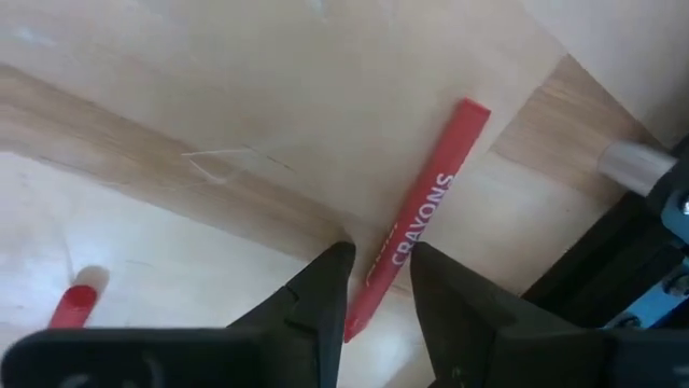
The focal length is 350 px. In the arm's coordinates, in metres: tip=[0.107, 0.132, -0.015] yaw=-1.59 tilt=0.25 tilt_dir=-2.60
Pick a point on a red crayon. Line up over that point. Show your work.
Red crayon: pixel (424, 210)
Going straight down, the gripper lands at: (379, 256)
Offset right in the picture ≈ 0.013 m
Offset up in the picture ≈ 0.016 m
Picture right, in the arm's axes = (cos(yaw), sin(yaw)) = (cos(-1.59), sin(-1.59)) = (-0.019, -1.000)
Picture up, in the arm's axes = (-sin(yaw), cos(yaw)) = (1.000, -0.019)
Move = offset right × picture right + offset up × picture up = 0.013 × (-0.019, -1.000) + 0.016 × (1.000, -0.019) = (0.016, -0.013) m
Target = tip + move = (0.107, 0.132) + (0.016, -0.013) = (0.123, 0.119) m
Distance to move = √(0.016² + (-0.013)²) = 0.021 m
Already lined up (within 0.02 m)? 0.021 ≥ 0.02, so no
